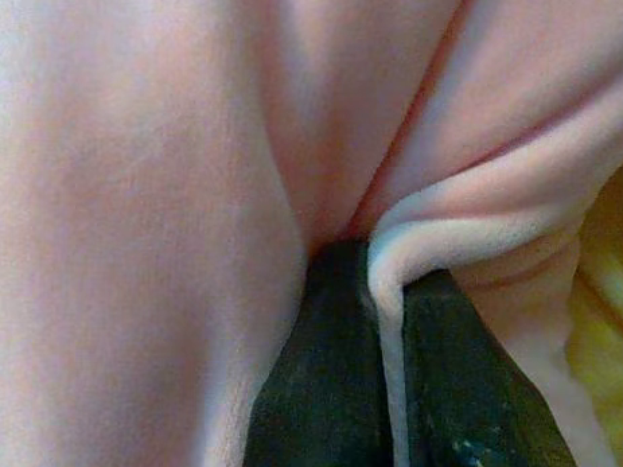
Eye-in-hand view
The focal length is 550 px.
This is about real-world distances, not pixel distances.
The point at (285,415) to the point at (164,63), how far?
4.2 cm

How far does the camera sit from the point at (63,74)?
6.1 cm

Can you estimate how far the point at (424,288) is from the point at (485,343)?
1.2 cm

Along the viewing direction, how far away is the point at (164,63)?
6.1 cm

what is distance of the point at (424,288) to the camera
7.8 cm

